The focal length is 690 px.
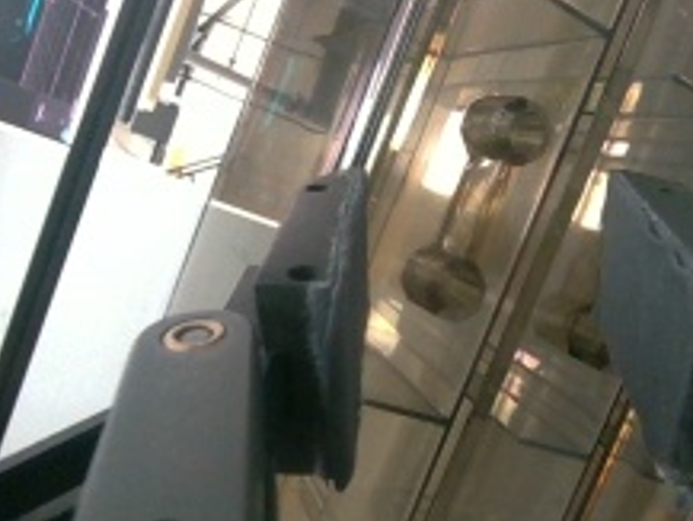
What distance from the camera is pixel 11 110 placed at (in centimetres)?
120.9

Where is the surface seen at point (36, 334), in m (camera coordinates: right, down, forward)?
(-0.365, 0.089, 0.875)

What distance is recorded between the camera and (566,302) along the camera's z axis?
0.119 metres

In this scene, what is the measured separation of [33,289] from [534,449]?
830 mm

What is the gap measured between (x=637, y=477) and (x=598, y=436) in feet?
0.052

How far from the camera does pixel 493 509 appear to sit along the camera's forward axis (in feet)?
0.413

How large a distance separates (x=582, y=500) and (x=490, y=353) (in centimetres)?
4.1

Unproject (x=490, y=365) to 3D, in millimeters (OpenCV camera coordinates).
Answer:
(25, 19, 119)

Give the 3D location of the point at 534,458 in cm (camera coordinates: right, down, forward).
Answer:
(3.6, 3.8, 12.6)

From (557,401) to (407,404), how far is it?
30 mm

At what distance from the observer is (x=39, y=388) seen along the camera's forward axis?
137.2 centimetres

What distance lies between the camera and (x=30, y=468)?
7.5 centimetres

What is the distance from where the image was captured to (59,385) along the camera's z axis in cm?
138.2

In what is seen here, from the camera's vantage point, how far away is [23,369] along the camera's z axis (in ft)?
2.883

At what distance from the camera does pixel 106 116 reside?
0.838 meters

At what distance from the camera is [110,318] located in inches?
54.90

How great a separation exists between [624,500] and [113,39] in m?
0.822

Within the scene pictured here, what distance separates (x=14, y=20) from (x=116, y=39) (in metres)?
0.450
